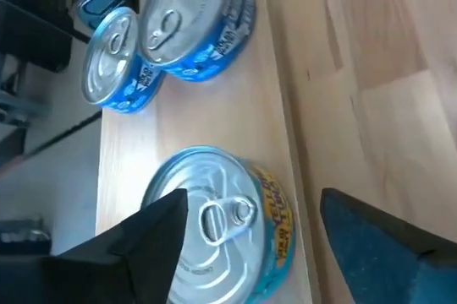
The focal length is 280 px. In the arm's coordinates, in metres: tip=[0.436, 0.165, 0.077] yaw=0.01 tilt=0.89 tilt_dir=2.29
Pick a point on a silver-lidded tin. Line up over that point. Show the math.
Silver-lidded tin: at (223, 228)
Spot straight below the gripper: (267, 203)
Error right in the picture ≈ -0.021 m
Error up in the picture ≈ -0.010 m
Picture right, in the arm's axes = (cos(yaw), sin(yaw)) = (cos(0.01), sin(0.01)) = (1.000, 0.010)
Picture up, in the arm's axes = (-sin(yaw), cos(yaw)) = (-0.010, 1.000)
Move = error right × picture right + error up × picture up = -0.021 × (1.000, 0.010) + (-0.010) × (-0.010, 1.000) = (-0.021, -0.010) m
New position = tip + move = (0.436, 0.165) + (-0.021, -0.010) = (0.415, 0.155) m
Distance to move = √((-0.021)² + (-0.010)²) = 0.023 m
Lined up before the move (within 0.02 m)? 0.023 ≥ 0.02, so no
